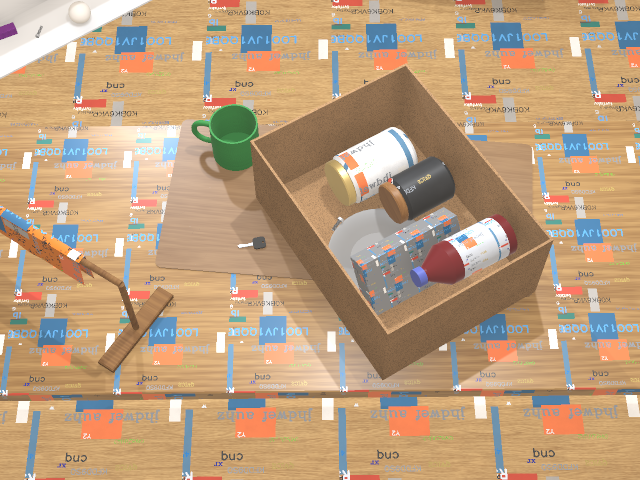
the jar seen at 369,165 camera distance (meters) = 1.83
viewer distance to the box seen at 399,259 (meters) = 1.72
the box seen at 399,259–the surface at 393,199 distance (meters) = 0.12
